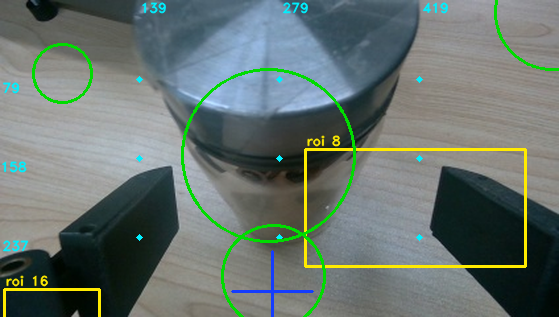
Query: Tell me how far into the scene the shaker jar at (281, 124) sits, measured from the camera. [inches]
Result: Roughly 1.7 in.
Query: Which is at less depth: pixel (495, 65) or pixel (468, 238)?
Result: pixel (468, 238)
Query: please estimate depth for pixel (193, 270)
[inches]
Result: Looks like 4.9 in.
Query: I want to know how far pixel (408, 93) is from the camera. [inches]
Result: Estimated at 6.3 in.
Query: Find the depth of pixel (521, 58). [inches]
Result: Its depth is about 6.6 in.
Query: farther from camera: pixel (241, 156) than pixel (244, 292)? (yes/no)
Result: No
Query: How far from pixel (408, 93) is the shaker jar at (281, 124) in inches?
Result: Roughly 5.5 in in a straight line.
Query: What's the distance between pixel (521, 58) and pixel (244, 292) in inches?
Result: Roughly 7.8 in.
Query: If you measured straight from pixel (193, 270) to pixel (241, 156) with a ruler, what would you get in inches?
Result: It's about 3.7 in.
